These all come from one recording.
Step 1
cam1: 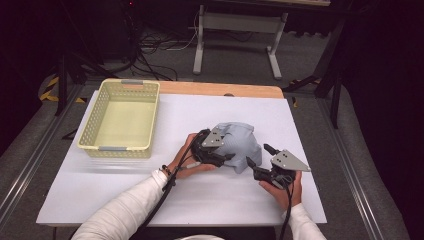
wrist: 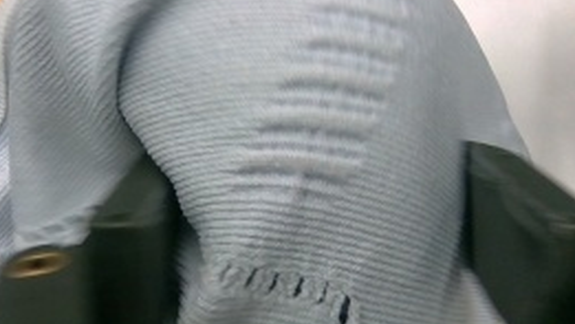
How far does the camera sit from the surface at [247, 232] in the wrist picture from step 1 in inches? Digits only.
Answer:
3.2
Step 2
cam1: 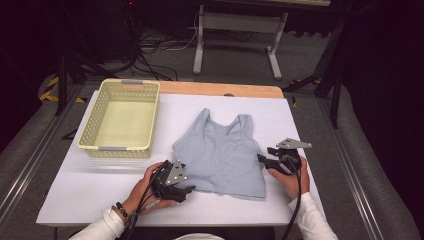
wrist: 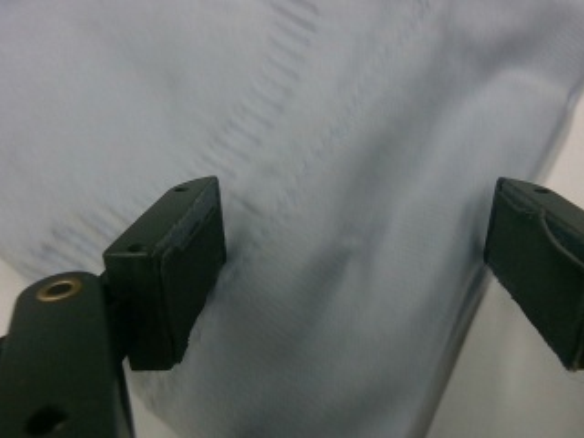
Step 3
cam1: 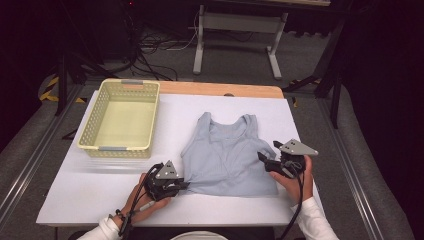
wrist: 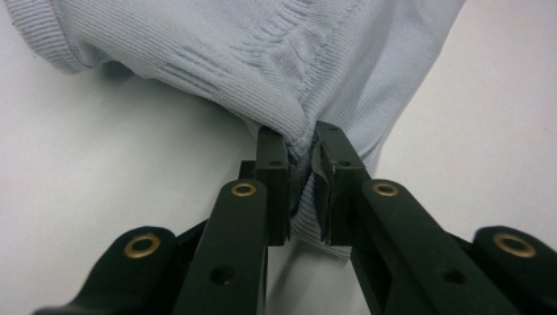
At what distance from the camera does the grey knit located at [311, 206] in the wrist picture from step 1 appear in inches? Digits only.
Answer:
3.3
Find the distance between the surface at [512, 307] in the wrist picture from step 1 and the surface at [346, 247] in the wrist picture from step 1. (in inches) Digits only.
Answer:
1.3
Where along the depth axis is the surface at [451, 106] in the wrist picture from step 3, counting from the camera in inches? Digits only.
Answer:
5.3
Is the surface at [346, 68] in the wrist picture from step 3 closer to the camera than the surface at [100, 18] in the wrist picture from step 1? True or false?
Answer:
False.
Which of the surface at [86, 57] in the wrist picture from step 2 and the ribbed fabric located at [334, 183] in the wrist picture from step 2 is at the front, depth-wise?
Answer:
ribbed fabric located at [334, 183] in the wrist picture from step 2
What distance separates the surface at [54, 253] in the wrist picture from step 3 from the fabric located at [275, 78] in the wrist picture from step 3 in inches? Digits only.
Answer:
3.7
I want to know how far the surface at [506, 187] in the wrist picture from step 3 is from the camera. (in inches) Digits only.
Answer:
4.6
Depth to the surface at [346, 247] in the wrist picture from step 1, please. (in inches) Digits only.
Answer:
3.4
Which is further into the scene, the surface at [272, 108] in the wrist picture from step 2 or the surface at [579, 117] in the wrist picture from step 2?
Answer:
surface at [272, 108] in the wrist picture from step 2
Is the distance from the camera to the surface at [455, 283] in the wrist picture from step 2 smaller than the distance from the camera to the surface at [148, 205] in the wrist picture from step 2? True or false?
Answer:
True.
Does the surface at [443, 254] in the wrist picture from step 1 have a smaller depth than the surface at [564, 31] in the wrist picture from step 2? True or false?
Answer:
True.
